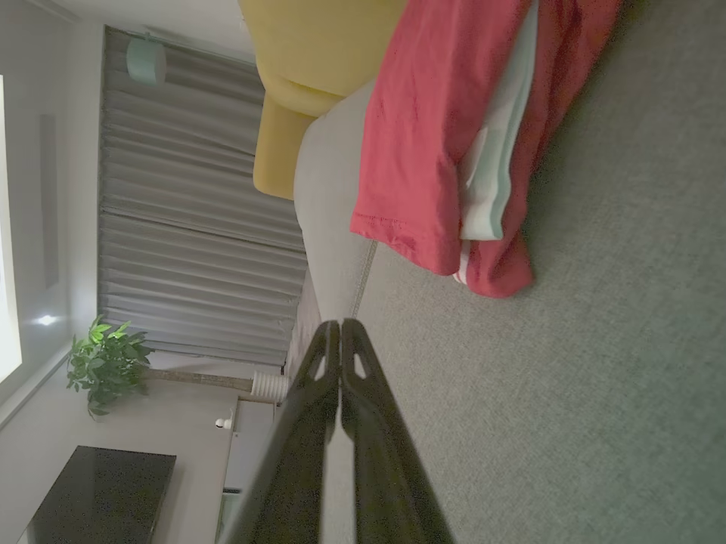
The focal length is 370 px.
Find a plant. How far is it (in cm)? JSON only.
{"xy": [110, 356], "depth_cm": 317.0}
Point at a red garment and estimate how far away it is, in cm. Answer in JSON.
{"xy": [452, 42], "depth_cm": 16.4}
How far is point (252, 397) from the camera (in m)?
3.292
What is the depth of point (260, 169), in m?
2.744
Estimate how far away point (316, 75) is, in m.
1.160
